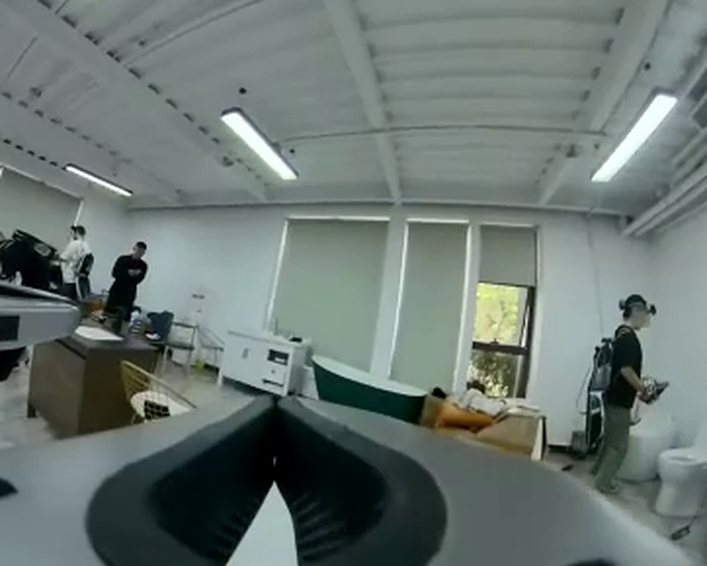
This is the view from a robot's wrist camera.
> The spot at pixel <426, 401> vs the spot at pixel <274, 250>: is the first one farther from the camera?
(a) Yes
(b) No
b
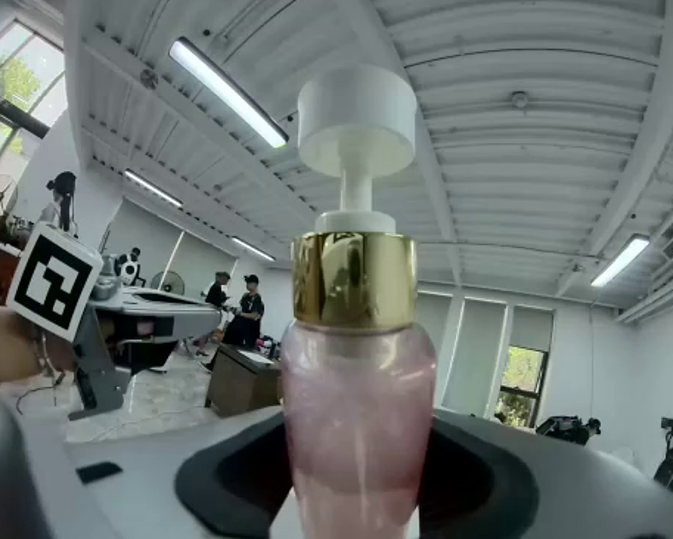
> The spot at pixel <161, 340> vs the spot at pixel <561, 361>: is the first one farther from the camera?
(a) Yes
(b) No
b
